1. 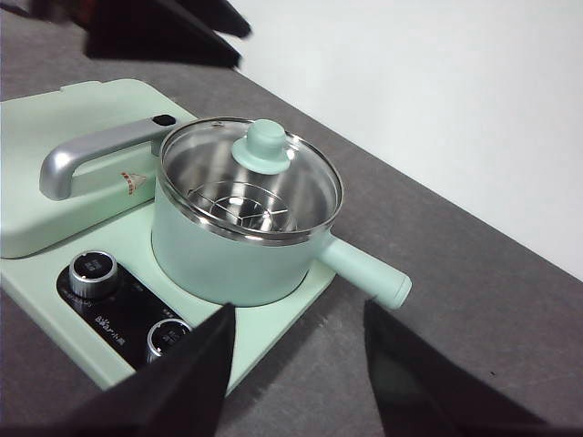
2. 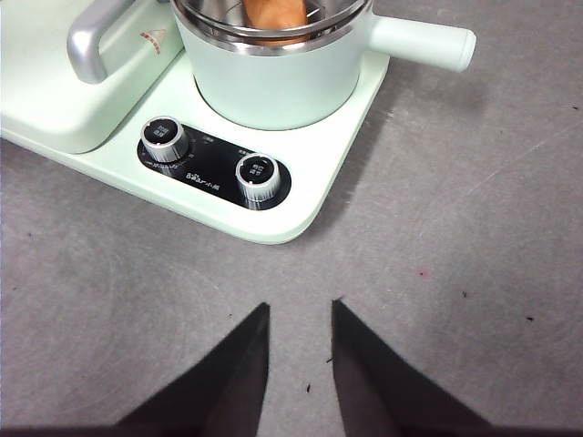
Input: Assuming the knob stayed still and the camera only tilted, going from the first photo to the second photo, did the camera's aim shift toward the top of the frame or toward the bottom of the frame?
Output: Toward the bottom of the frame
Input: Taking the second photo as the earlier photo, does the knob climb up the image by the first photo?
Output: No
